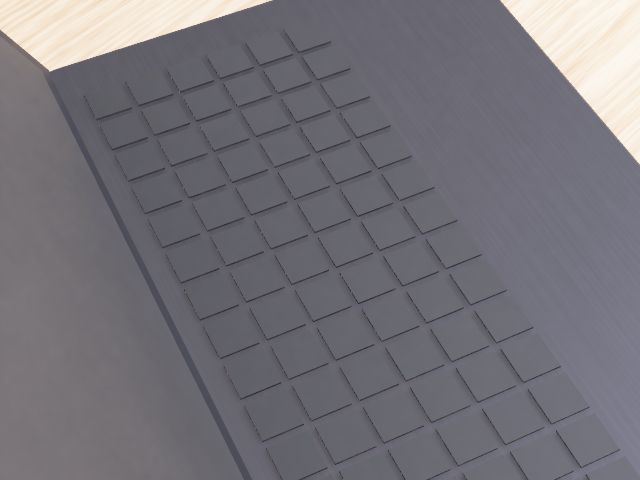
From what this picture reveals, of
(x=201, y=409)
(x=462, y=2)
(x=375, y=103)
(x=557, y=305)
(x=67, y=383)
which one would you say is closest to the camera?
(x=67, y=383)

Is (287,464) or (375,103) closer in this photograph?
(287,464)

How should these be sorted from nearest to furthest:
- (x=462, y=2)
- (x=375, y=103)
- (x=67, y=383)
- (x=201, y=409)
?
(x=67, y=383) < (x=201, y=409) < (x=375, y=103) < (x=462, y=2)

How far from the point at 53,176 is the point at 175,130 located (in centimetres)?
8.7

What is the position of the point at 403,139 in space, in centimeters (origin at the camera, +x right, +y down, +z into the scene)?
(3.5, -4.2, 53.2)

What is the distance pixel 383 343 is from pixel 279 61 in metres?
0.154

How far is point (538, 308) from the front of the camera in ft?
1.571

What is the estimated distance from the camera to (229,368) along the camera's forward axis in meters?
0.460

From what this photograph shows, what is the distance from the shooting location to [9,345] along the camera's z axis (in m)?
0.327

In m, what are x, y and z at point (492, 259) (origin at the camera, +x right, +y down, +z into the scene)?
(0.067, 0.008, 0.493)

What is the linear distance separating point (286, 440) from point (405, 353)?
56mm

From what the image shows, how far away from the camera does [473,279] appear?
1.594ft

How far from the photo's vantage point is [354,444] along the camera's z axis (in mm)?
442

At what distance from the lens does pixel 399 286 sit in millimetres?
485

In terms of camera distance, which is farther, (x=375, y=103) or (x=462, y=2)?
(x=462, y=2)

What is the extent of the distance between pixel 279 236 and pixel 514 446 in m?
0.125

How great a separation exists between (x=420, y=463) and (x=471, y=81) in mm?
189

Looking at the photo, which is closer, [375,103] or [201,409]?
[201,409]

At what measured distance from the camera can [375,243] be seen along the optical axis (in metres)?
0.497

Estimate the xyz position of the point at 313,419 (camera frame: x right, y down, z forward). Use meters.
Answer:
(-0.002, 0.064, 0.448)

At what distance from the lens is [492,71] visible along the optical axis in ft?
1.827

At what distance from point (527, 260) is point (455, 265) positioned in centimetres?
2.8

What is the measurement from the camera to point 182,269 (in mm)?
488
